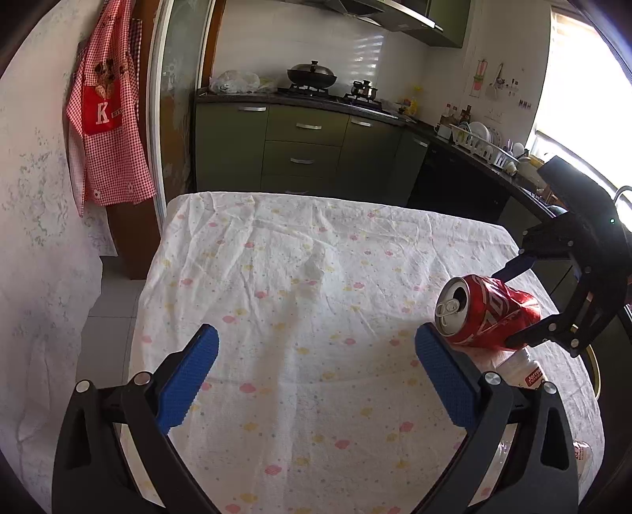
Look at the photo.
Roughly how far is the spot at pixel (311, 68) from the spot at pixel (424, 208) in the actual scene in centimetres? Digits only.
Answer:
106.0
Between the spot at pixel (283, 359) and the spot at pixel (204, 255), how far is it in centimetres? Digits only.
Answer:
13.0
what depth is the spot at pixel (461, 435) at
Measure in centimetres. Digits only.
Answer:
13.2
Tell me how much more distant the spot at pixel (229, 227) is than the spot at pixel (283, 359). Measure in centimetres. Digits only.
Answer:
8.6
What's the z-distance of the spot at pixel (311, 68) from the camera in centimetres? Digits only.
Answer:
108.5
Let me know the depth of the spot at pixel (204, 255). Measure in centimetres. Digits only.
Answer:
22.6
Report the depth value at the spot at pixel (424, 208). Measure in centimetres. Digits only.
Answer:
129.6
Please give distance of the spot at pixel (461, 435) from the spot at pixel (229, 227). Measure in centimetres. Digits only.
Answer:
30.2
